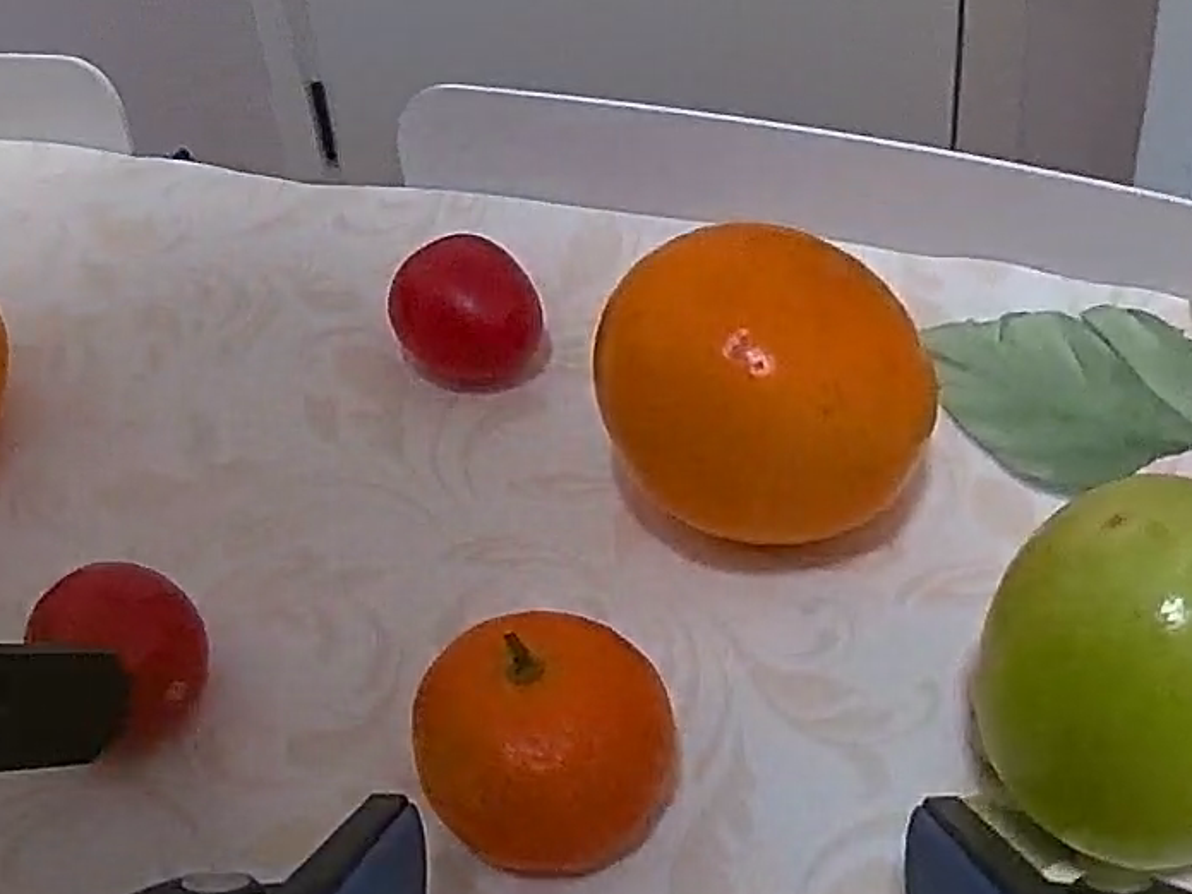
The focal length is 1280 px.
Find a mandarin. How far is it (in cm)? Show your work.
Location: (542, 745)
Edges: (544, 610), (544, 877)
Apparent size = 877 - 610 = 267 px
True size: about 3.8 cm
Distance = focal length * true size / apparent size = 1280 * 3.8 / 267 = 18.2 cm
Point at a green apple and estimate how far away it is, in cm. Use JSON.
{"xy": [1151, 668], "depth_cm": 15.4}
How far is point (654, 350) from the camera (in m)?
0.213
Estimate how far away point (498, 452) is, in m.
0.253
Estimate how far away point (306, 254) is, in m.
0.310
